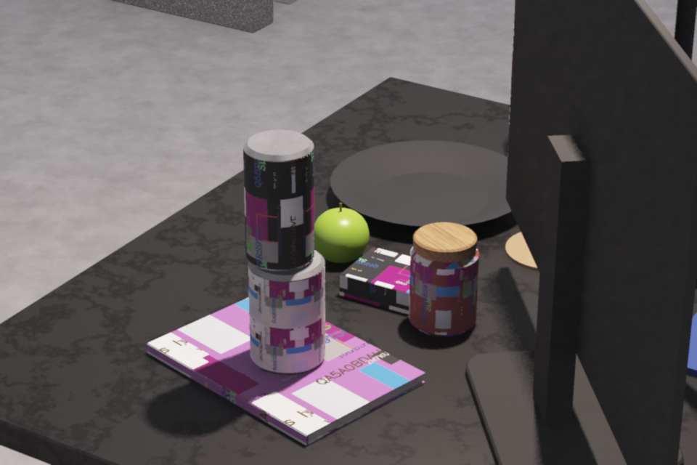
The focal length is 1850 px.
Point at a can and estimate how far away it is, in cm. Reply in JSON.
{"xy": [287, 317], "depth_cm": 176.2}
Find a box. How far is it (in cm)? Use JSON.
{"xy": [378, 280], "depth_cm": 193.8}
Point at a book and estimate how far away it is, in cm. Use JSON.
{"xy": [287, 398], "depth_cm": 175.8}
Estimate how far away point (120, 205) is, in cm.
372.5
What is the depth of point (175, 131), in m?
4.058
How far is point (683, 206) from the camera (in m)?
1.337
